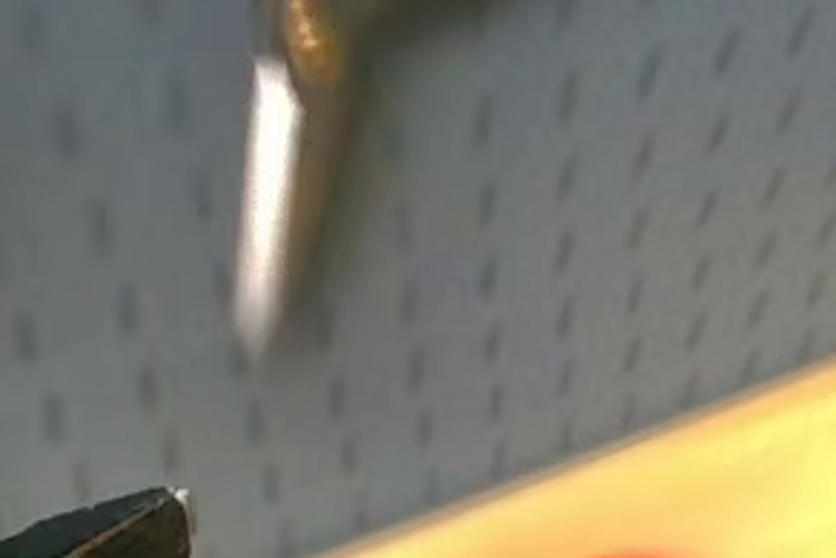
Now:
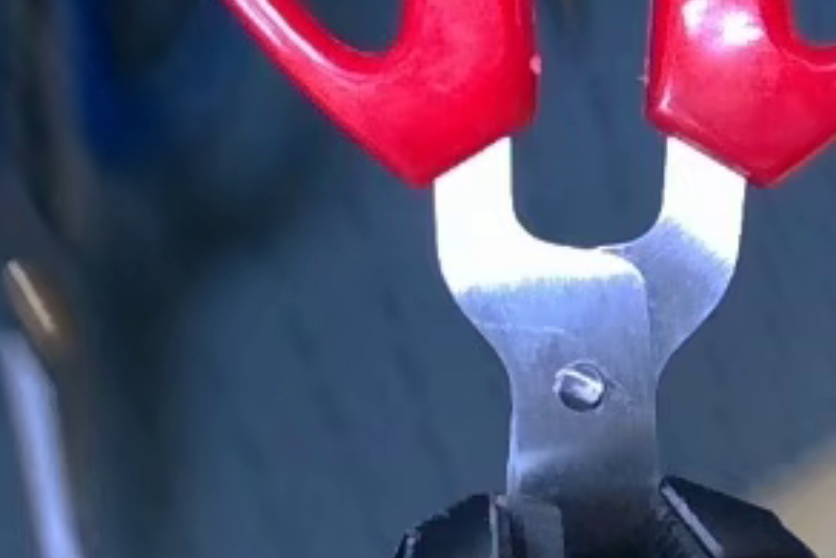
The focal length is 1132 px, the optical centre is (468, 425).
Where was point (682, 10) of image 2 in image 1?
moved
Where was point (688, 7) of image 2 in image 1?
moved
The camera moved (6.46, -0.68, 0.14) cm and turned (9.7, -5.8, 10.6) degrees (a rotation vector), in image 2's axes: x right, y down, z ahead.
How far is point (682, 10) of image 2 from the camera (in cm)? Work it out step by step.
In image 1: it moved, so can't triangulate
Estimated depth ≈ 9.1 cm
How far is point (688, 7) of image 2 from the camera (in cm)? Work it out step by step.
In image 1: it moved, so can't triangulate
Estimated depth ≈ 9.0 cm
